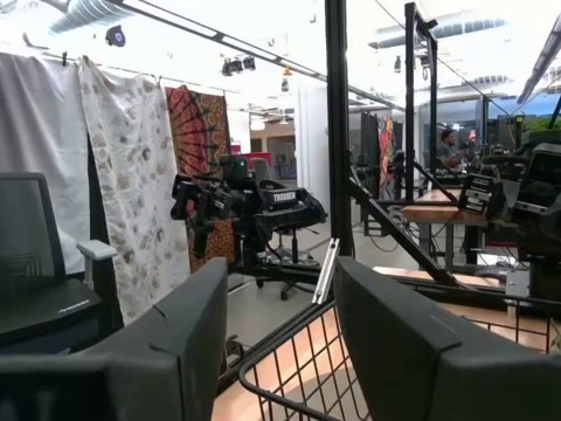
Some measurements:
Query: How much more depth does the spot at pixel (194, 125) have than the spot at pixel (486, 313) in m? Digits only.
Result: 2.74
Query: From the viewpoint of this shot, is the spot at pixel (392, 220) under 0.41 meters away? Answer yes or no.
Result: no
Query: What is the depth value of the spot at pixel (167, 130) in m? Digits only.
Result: 3.25
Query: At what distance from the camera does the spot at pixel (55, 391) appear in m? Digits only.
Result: 0.03
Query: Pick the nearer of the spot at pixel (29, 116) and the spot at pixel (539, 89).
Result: spot at pixel (29, 116)
